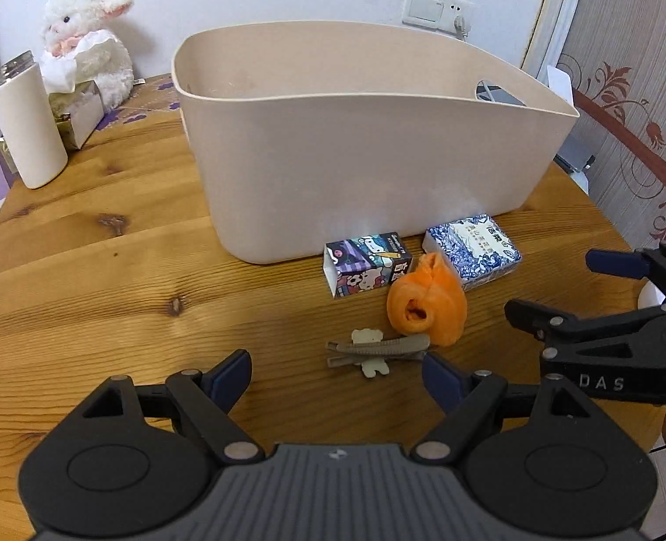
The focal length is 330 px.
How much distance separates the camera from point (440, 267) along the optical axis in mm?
192

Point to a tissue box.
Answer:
(76, 114)

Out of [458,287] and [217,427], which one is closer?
[217,427]

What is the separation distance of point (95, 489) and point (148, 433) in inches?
0.83

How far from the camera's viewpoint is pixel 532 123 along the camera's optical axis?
0.535ft

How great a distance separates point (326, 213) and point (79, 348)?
0.178 metres

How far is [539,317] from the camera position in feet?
0.485

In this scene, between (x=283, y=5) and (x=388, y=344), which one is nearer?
(x=388, y=344)

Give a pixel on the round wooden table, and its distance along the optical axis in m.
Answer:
(96, 298), 0.181 m

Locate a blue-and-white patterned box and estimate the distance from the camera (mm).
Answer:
(472, 251), 207 mm

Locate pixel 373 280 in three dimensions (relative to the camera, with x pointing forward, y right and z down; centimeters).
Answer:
(19.9, 2.5, 0.6)

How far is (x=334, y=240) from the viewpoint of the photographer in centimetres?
19.9

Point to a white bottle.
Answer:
(29,127)

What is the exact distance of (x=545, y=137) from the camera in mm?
182

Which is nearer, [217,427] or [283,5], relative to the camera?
[217,427]

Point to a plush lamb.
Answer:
(89, 48)

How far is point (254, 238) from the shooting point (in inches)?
7.07

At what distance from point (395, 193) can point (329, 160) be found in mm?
51

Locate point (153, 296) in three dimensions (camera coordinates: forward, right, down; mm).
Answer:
(187, -116, 16)

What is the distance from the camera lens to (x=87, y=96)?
0.288 metres

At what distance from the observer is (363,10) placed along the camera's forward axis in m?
0.470

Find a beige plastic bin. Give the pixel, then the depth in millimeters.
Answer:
[359, 166], 153 millimeters

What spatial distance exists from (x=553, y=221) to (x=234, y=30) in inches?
14.14
